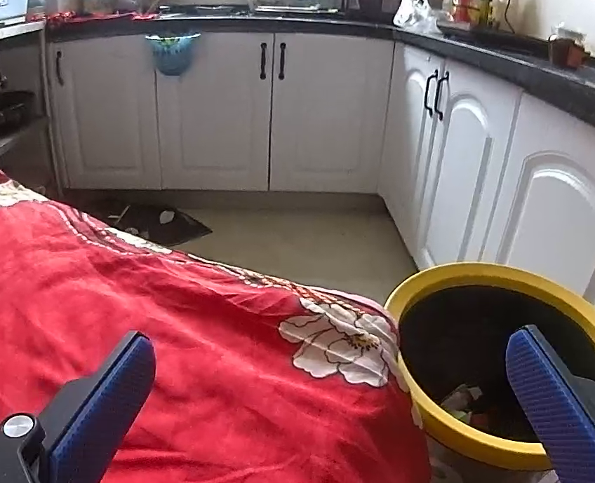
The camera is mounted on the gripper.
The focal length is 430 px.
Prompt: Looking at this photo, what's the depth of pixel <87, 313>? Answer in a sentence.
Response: Seen from the camera, pixel <87, 313> lies at a depth of 1.0 ft.

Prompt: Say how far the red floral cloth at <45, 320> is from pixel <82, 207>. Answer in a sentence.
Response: Taking depth into account, the red floral cloth at <45, 320> and pixel <82, 207> are 4.7 ft apart.

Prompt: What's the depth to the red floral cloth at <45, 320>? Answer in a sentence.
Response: The picture puts the red floral cloth at <45, 320> at a depth of 0.9 ft.

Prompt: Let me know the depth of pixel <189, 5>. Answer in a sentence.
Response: The scene depth at pixel <189, 5> is 5.5 ft.

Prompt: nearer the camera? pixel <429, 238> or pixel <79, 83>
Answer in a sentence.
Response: Pixel <429, 238> and pixel <79, 83> differ in depth, and the closer of them is pixel <429, 238>.

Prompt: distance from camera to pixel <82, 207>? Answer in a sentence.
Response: From where the picture was taken, pixel <82, 207> is about 5.1 ft away.

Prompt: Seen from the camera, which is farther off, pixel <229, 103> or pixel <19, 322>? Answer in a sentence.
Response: Between pixel <229, 103> and pixel <19, 322>, the more distant from the lens is pixel <229, 103>.

